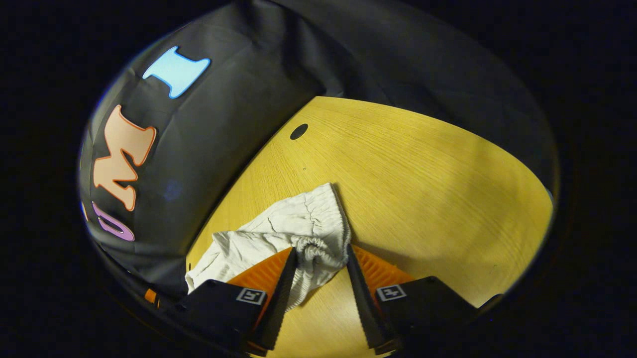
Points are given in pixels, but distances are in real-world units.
**Question:** From point (251, 144), how far is point (288, 155)? Answer in a sentence.
**Answer:** It's about 20.3 centimetres.

**Question:** From point (361, 265), how far is point (371, 260)? Answer in a sentence.
**Answer:** It's about 1.1 centimetres.

**Question:** From point (322, 109), how far is point (346, 65)? Answer in a sentence.
**Answer:** It's about 27.8 centimetres.

**Question:** Depth check: is point (288, 155) in front of point (251, 144) from the camera's point of view? Write 1 for yes and 0 for no.
**Answer:** 1

**Question:** Which of these is closer to the viewer: point (368, 111) or point (371, 260)? Answer in a sentence.
**Answer:** Point (371, 260) is closest.

**Question:** From the camera's point of view, which is nearer: point (346, 65) or point (361, 265)? Answer in a sentence.
**Answer:** Point (361, 265) is closer.

